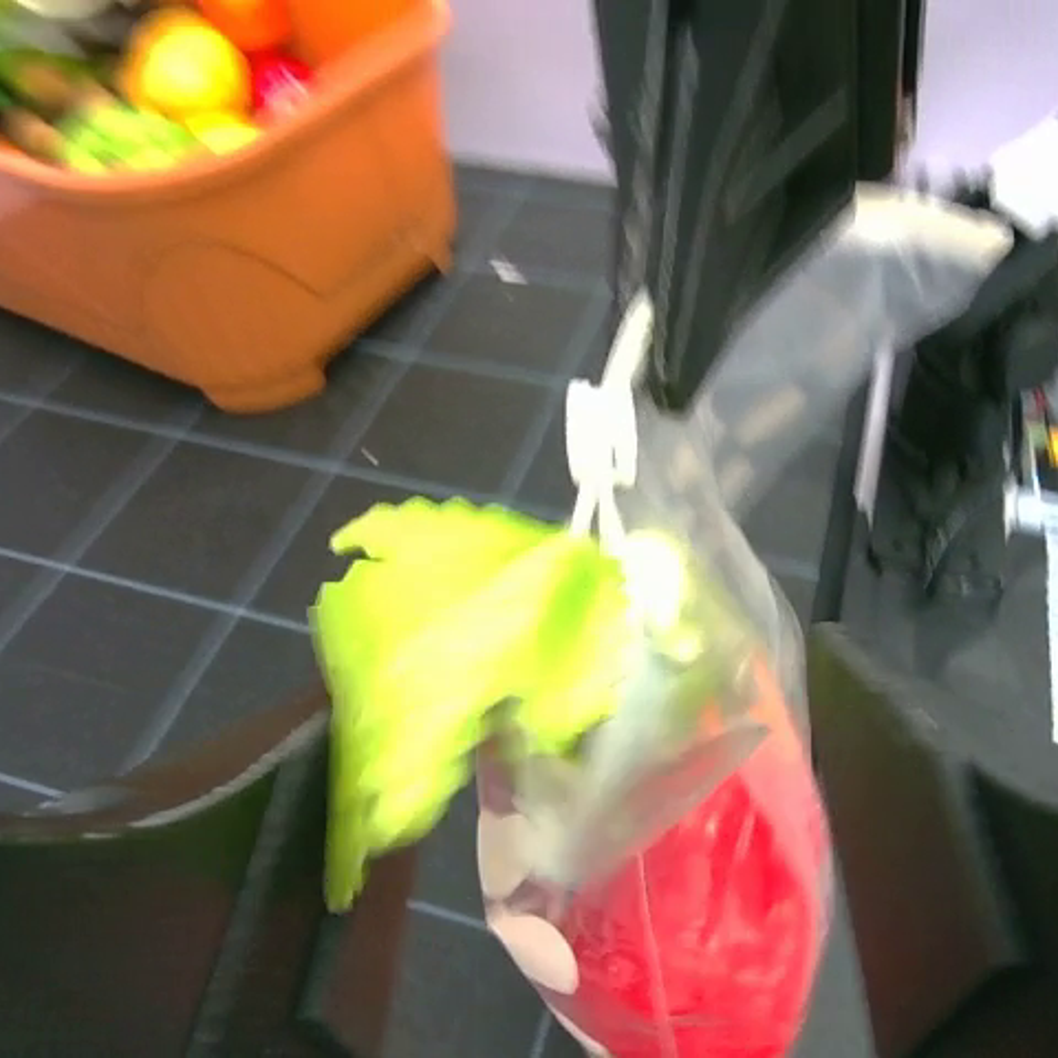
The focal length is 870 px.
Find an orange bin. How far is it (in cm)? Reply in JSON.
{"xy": [225, 274], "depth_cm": 45.1}
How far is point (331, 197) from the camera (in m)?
0.476
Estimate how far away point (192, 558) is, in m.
0.466
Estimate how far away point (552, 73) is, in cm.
67.9
